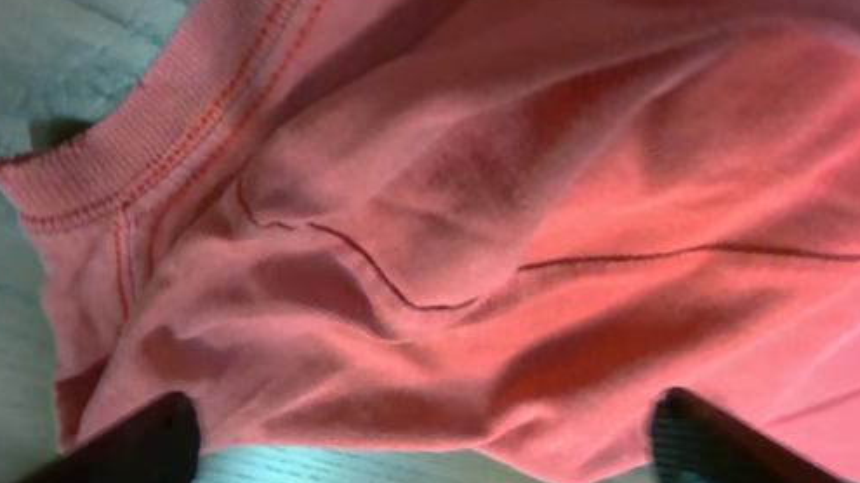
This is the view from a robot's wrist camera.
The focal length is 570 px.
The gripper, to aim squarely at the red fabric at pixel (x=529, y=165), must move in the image up.
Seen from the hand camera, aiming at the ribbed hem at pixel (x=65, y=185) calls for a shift up.
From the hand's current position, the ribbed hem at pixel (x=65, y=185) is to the left.
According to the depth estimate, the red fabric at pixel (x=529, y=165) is 11.9 centimeters from the camera.
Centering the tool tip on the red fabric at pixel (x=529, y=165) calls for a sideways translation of 2.2 centimeters to the right.
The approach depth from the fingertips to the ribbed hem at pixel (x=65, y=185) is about 4.6 centimeters.
